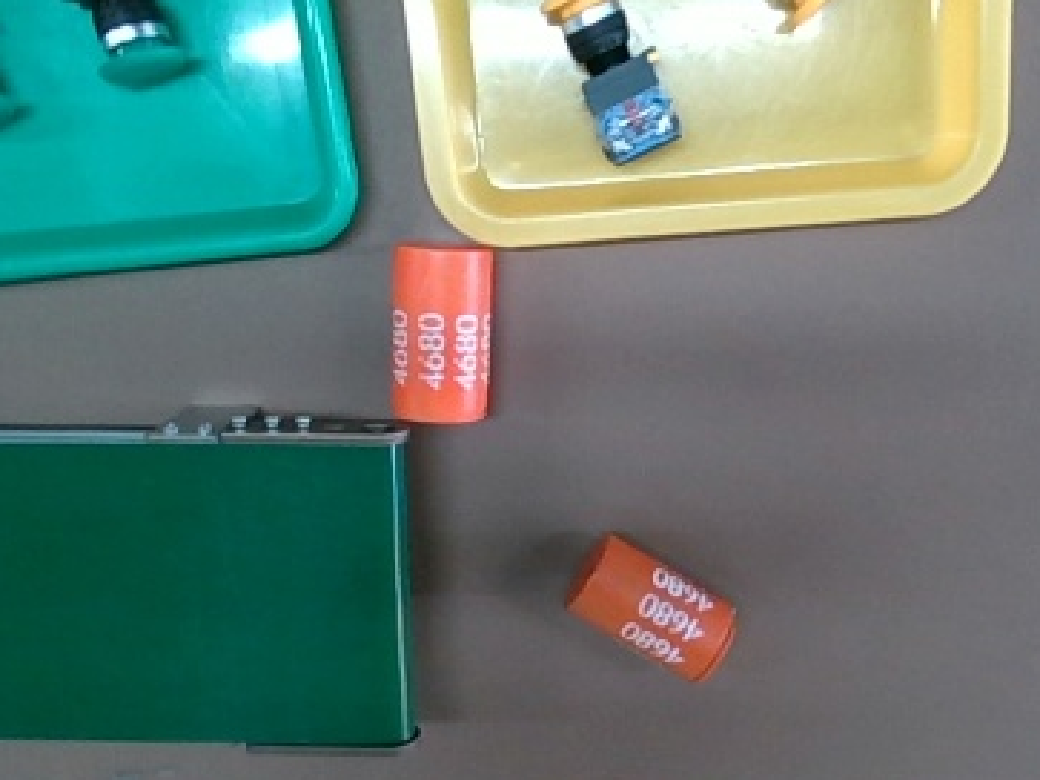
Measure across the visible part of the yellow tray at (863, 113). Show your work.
Actual size ≈ 26.6 cm
Edges: (408, 28), (1009, 28)
Apparent size = 1009 − 408 = 601 px
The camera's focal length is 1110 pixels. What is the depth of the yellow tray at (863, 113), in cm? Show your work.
Distance from the camera = focal length × actual size ÷ apparent size = 1110 × 26.6 ÷ 601 = 49.1 cm
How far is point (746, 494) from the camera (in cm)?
57.6
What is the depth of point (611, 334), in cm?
55.2
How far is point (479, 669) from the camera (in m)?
0.603
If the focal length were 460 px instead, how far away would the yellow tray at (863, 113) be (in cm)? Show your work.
Distance from the camera = focal length × actual size ÷ apparent size = 460 × 26.6 ÷ 601 = 20.4 cm
